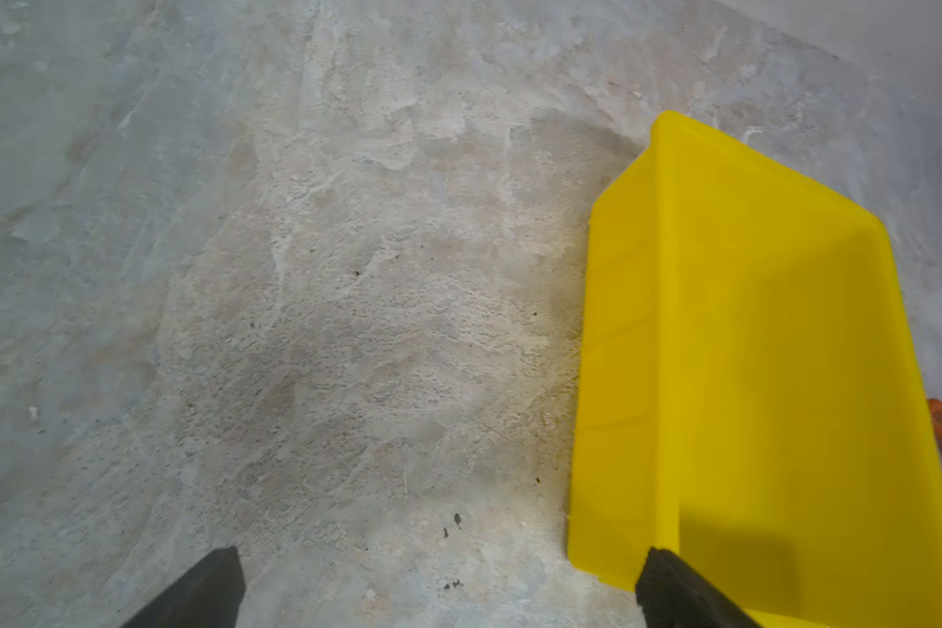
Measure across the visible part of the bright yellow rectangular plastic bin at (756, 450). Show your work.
Actual size ≈ 18.6 cm
Opposite edges: (579, 385), (925, 407)
Size in pixels = √((925 − 579)² + (407 − 385)²) = 347 px
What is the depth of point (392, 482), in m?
0.199
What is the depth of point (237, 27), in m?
0.246
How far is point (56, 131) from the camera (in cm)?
19.9
